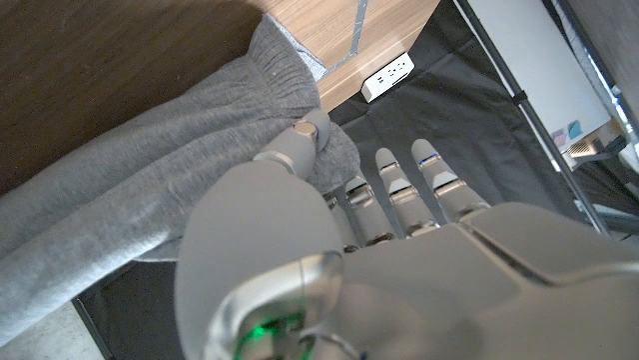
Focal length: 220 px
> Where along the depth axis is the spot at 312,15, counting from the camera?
10.7 in
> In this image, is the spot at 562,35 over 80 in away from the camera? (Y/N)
N
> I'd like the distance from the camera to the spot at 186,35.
7.8 in
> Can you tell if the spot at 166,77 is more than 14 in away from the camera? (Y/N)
N
